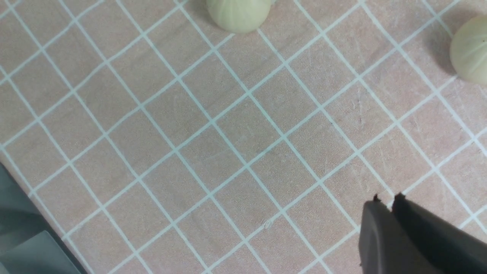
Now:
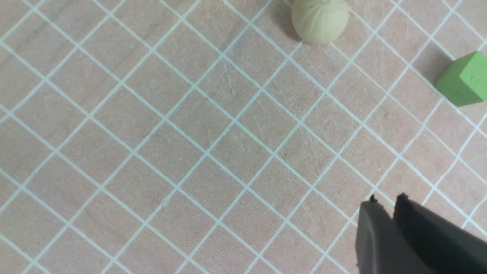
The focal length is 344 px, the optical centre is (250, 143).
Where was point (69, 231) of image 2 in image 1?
[172, 231]
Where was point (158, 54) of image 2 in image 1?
[290, 68]
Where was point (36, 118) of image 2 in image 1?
[163, 114]
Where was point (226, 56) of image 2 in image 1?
[362, 80]
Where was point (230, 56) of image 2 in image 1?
[367, 80]
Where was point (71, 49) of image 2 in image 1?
[207, 51]
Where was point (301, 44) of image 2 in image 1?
[454, 78]
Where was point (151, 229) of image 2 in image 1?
[249, 248]
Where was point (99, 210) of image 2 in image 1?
[203, 217]
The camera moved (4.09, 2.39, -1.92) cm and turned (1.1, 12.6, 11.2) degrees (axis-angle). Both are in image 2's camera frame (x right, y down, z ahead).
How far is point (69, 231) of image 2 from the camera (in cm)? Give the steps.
Match in image 1: (172, 231)
Lens distortion: small
Without the rotation = (172, 231) rotated by (-1.1, -12.6, -11.2) degrees = (108, 267)
Parallax in x = 108 - 69 = 39 px
Pixels from centre = 108 - 250 = -142 px
Depth = (focal length * move right - pixels from centre * move ahead) / parallax = (344 * 4.09 - (-142) * (-1.92)) / 39 = (1406.96 - 272.64) / 39 = 1134.32 / 39 = 29.1 cm
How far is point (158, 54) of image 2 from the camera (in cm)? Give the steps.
Match in image 1: (290, 68)
Lens distortion: small
Without the rotation = (290, 68) rotated by (-1.1, -12.6, -11.2) degrees = (200, 76)
Parallax in x = 200 - 158 = 42 px
Pixels from centre = 200 - 250 = -50 px
Depth = (focal length * move right - pixels from centre * move ahead) / parallax = (344 * 4.09 - (-50) * (-1.92)) / 42 = (1406.96 - 96) / 42 = 1310.96 / 42 = 31.2 cm
